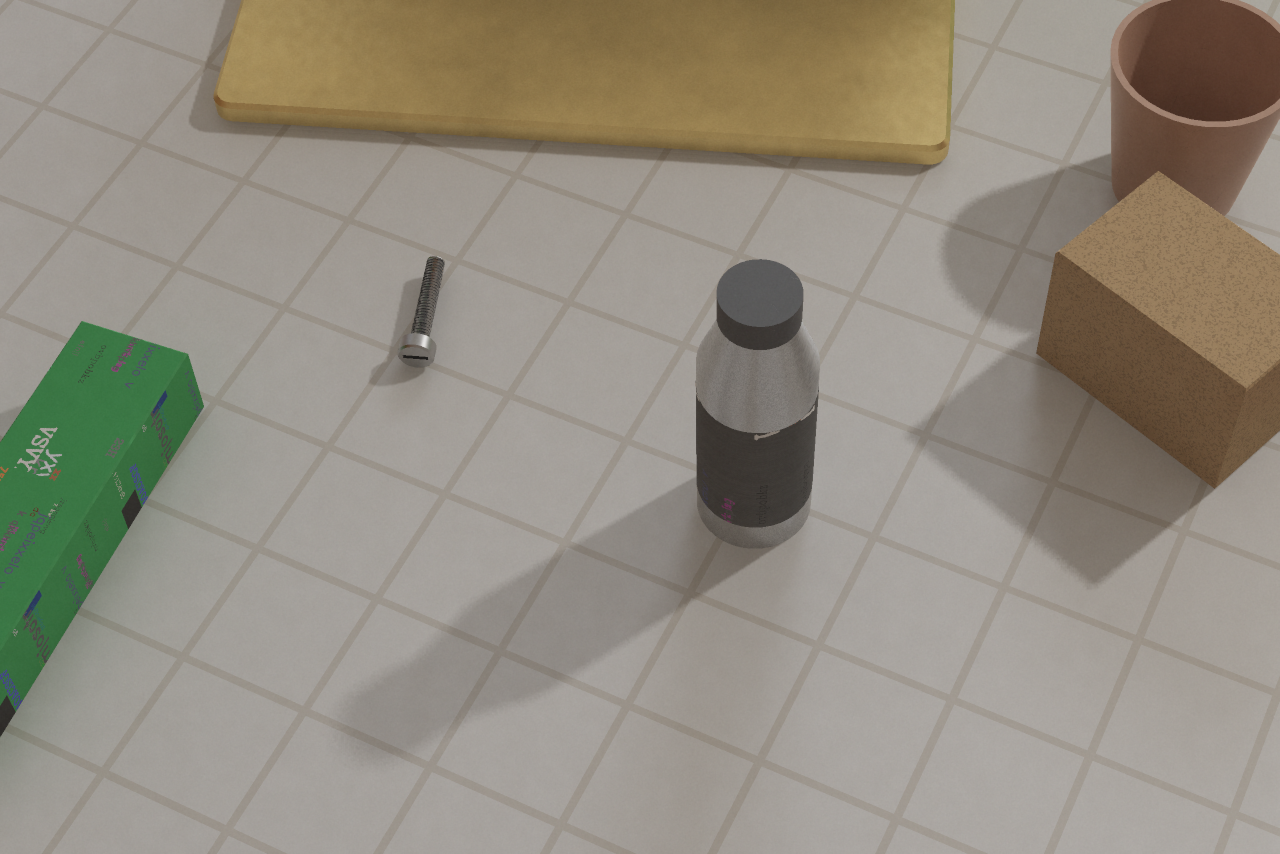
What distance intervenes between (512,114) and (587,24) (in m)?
0.063

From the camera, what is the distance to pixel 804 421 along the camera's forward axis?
2.672 feet

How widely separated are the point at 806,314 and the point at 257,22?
29.3cm

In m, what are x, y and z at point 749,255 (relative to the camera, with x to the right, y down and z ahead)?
(0.046, -0.072, 0.956)

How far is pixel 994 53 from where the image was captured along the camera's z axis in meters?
1.021

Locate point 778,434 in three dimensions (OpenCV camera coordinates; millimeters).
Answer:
(50, 3, 810)

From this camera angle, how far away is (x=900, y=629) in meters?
0.848

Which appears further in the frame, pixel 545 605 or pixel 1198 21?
pixel 1198 21

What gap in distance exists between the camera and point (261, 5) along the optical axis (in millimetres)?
1034

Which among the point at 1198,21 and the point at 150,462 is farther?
the point at 1198,21

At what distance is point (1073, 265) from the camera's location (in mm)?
865

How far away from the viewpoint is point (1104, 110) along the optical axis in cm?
99.9

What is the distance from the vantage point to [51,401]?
34.40 inches

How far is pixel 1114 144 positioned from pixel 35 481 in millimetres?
457

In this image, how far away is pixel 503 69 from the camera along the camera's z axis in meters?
1.006

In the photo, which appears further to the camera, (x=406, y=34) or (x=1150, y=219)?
(x=406, y=34)

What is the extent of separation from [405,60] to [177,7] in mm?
121

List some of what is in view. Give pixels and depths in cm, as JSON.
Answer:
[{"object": "bolt", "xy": [419, 337], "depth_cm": 91.5}, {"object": "box", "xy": [1172, 326], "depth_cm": 84.6}]
